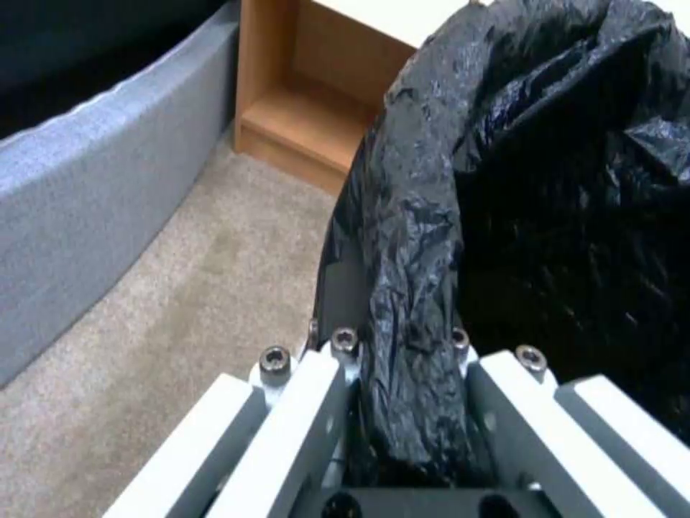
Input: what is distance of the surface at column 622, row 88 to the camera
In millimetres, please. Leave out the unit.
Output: 164
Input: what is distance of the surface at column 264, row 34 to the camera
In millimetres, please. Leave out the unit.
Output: 729
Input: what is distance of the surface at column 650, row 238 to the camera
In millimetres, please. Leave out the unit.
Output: 176
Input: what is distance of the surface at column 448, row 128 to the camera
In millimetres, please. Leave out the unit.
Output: 125
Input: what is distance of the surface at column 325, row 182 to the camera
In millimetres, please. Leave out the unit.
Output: 763
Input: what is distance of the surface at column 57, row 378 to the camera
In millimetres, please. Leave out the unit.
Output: 405
